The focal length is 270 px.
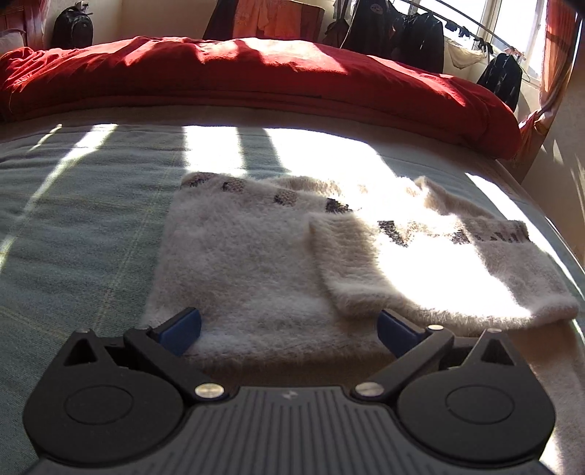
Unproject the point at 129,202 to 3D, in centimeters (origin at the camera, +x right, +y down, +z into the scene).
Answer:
(-16.8, -4.6, 24.7)

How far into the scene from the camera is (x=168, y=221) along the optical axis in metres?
0.193

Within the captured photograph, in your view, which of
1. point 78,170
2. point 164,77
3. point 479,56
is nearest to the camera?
point 78,170

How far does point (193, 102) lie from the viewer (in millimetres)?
477

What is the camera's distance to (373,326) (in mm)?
154

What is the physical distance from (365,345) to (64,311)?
8.33 inches

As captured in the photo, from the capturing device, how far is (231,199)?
0.746 feet

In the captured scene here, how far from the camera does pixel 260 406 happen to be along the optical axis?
53mm

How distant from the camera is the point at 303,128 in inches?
17.95

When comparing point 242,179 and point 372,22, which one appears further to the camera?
point 372,22

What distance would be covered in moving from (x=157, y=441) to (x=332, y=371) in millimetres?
121

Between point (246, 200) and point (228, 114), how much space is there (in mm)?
318

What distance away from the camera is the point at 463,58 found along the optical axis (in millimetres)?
1543

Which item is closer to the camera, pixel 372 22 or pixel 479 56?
pixel 372 22

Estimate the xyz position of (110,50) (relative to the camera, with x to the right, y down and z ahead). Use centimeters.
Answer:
(-53.1, -58.3, 51.3)

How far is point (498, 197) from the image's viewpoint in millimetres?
448

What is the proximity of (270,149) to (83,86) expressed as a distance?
0.515m

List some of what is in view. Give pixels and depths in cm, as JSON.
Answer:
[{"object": "cream sweater", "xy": [255, 263], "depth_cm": 18.1}, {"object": "bed", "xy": [73, 219], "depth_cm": 21.6}]
